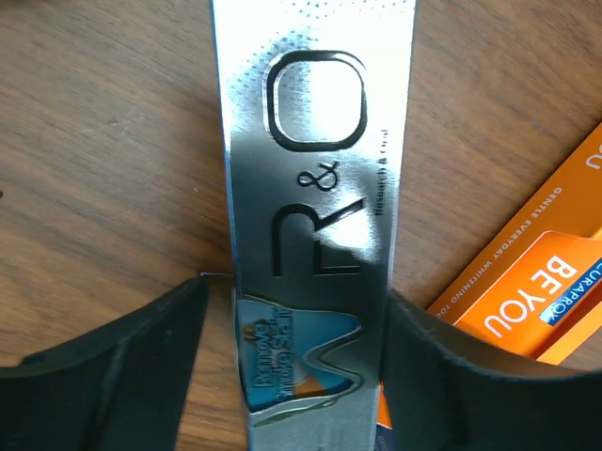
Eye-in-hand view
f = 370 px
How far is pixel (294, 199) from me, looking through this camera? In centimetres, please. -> Roughly 9.7 cm.
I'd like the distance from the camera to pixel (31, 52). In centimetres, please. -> Maybe 11.1 cm.
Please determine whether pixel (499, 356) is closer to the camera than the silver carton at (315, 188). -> yes
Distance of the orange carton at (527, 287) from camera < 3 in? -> no
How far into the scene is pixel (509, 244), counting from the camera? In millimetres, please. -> I'd estimate 145 mm.
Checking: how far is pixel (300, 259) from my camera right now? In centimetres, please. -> Looks like 10.4 cm.
